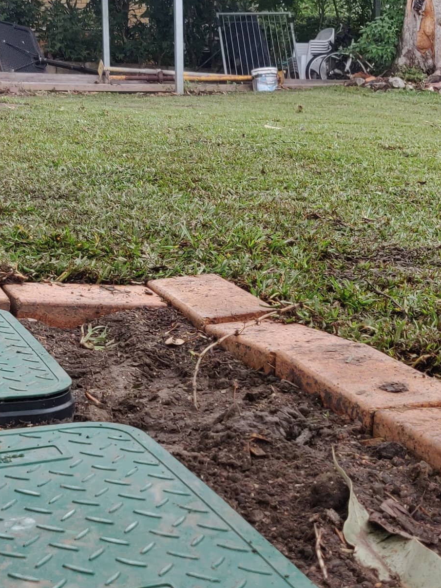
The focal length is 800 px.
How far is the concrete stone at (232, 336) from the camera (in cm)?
227.3
